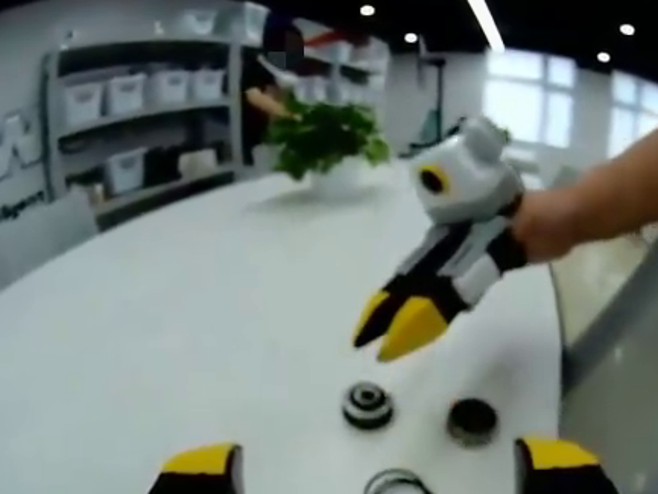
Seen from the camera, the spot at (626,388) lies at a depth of 7 inches.
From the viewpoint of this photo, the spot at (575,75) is 128 inches away.
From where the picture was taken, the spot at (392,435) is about 9 inches away.
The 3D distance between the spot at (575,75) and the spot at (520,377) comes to 208 inches.
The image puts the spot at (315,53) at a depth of 114 inches.
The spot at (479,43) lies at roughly 154 inches from the camera.
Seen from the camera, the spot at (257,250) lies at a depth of 24 inches.
